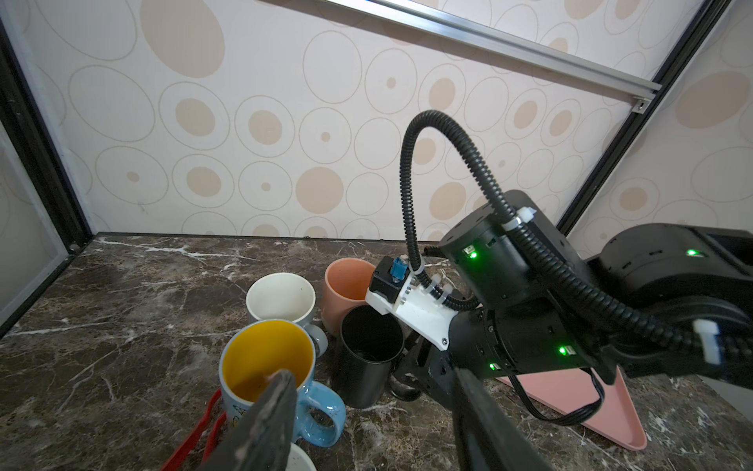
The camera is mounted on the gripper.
- To focus on the pale pink mug instead of the handle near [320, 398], should a photographer set the lens farther or nearer?
A) nearer B) farther
- B) farther
- With only the camera's flash as light, would the handle receive more flash light than the pale pink mug?
A) yes B) no
- A) yes
